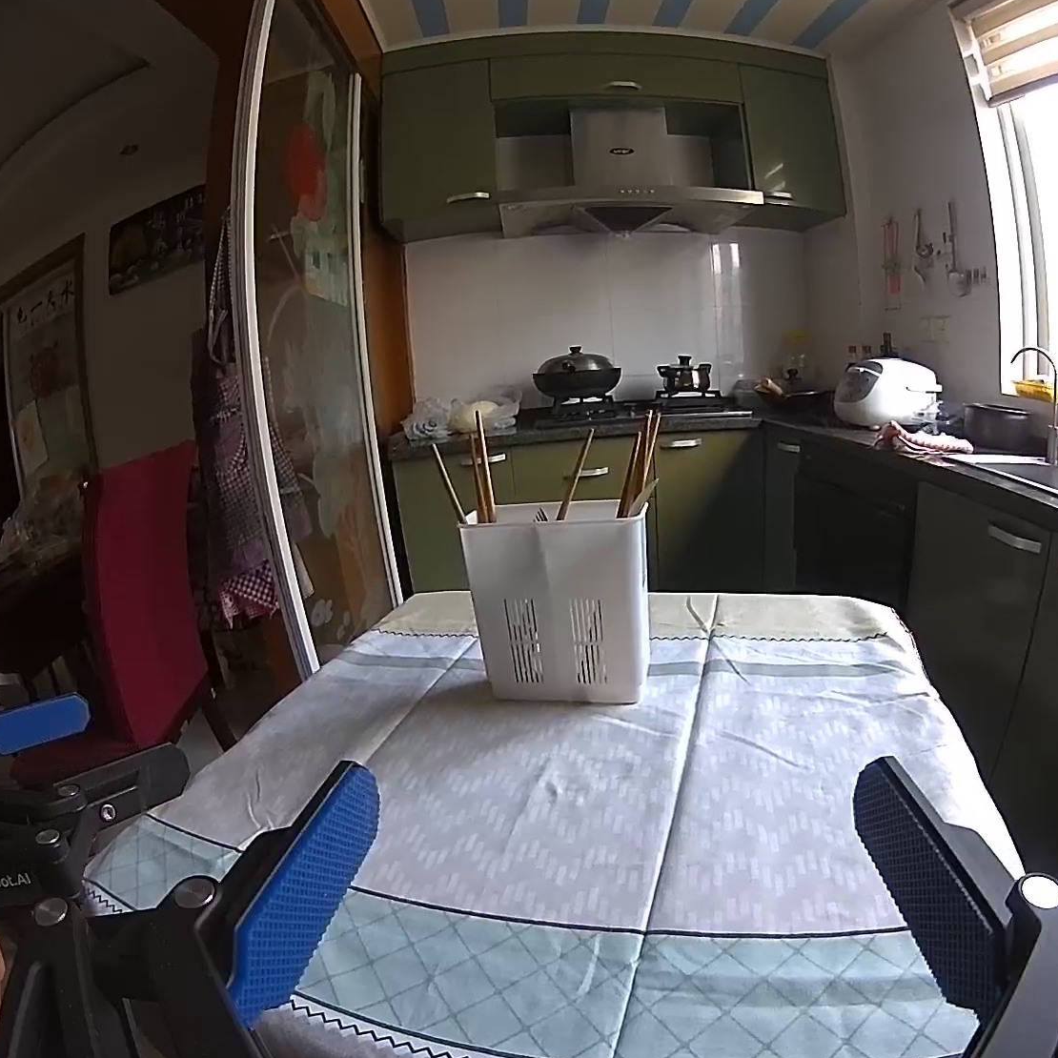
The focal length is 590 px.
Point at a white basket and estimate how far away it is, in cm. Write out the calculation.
Location: (558, 592)
Opposite edges: (552, 503), (559, 700)
Size in pixels = √((559 - 552)² + (700 - 503)²) = 197 px
Physical size ≈ 16.4 cm
Distance = focal length · physical size / size in pixels = 590 · 16.4 / 197 = 49.1 cm
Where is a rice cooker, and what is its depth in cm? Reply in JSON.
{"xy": [881, 390], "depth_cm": 147.0}
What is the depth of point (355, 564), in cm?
148.4
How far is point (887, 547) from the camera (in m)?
1.260
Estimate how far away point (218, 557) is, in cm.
123.6
